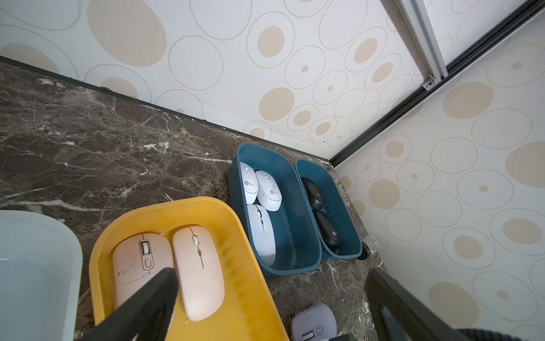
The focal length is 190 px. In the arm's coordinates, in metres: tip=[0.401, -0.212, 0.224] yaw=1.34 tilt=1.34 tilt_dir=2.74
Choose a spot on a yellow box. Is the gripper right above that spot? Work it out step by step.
Yellow box: pixel (165, 207)
Where the gripper would land: (156, 337)
Gap right in the image ≈ -0.050 m, after correcting for the viewing angle (in raw pixels, the point is right of the landing spot)
Gap up in the image ≈ 0.104 m
Image right, in the arm's axes = (cos(yaw), sin(yaw)) = (cos(1.34), sin(1.34)) = (0.229, 0.973)
Image up, in the arm's axes = (-sin(yaw), cos(yaw)) = (-0.973, 0.229)
Move = gap right × image right + gap up × image up = -0.050 × (0.229, 0.973) + 0.104 × (-0.973, 0.229) = (-0.113, -0.025) m
New position = tip + move = (0.401, -0.212) + (-0.113, -0.025) = (0.288, -0.237) m
Distance to move = √((-0.113)² + (-0.025)²) = 0.116 m
Lined up (within 0.02 m)? 0.116 ≥ 0.02, so no
